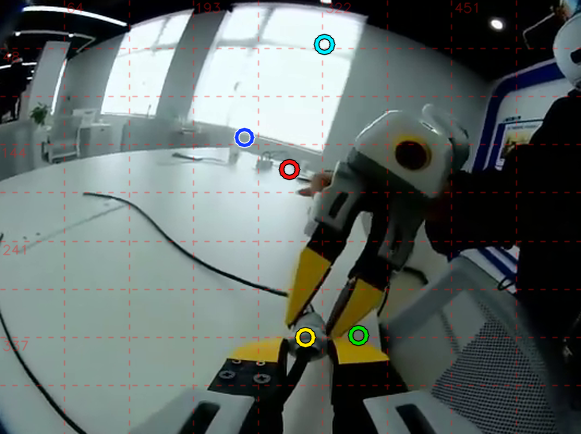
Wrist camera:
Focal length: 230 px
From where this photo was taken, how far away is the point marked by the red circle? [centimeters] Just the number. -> 166.9
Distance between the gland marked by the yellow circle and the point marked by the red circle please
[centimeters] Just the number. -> 161.4
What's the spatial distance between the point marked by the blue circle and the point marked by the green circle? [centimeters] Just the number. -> 247.7
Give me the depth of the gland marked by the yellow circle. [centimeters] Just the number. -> 10.9
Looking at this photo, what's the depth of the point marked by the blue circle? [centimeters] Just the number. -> 243.6
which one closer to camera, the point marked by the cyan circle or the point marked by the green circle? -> point marked by the green circle
